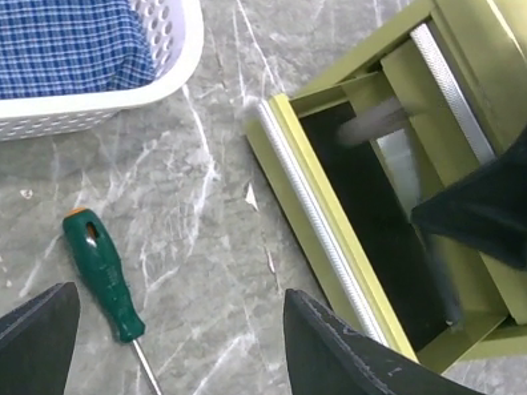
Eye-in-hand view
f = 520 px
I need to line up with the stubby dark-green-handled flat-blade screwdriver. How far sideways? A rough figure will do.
About 64 mm left, I think.

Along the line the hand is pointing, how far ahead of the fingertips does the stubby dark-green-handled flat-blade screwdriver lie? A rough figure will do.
Looks like 118 mm.

